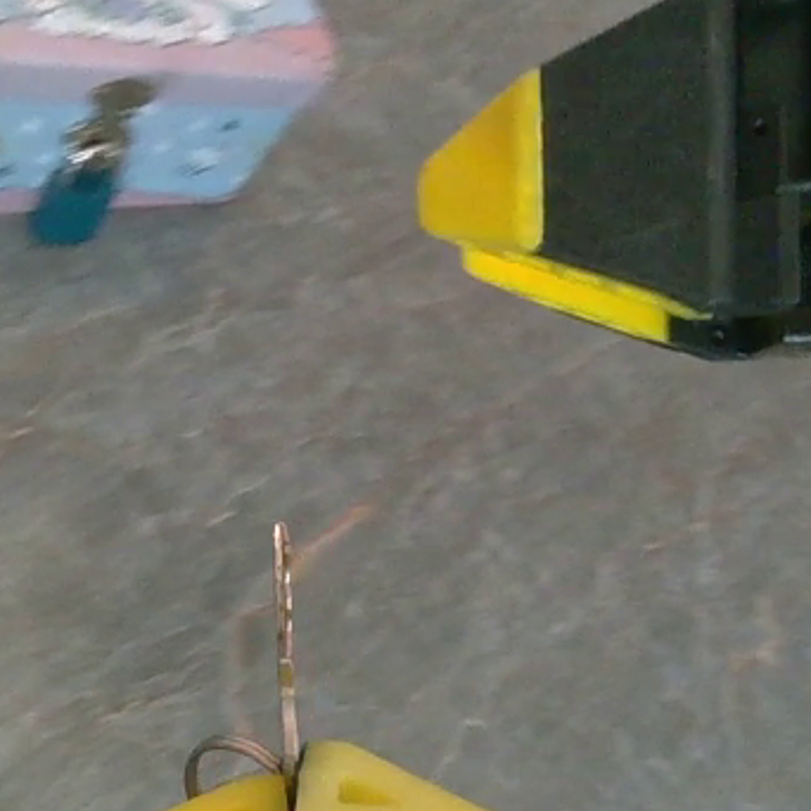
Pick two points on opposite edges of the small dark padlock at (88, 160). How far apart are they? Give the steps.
True size ≈ 1.9 cm
Edges: (66, 149), (119, 175)
Apparent size = √((119 − 66)² + (175 − 149)²) = 59 px
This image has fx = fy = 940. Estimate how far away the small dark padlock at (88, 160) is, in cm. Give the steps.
Distance from the camera = focal length × true size / apparent size = 940 × 1.9 / 59 = 30.3 cm
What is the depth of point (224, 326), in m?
0.348
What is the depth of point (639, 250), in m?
0.175
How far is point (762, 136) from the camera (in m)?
0.167
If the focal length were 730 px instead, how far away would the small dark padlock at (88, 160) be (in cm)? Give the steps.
Distance from the camera = focal length × true size / apparent size = 730 × 1.9 / 59 = 23.5 cm
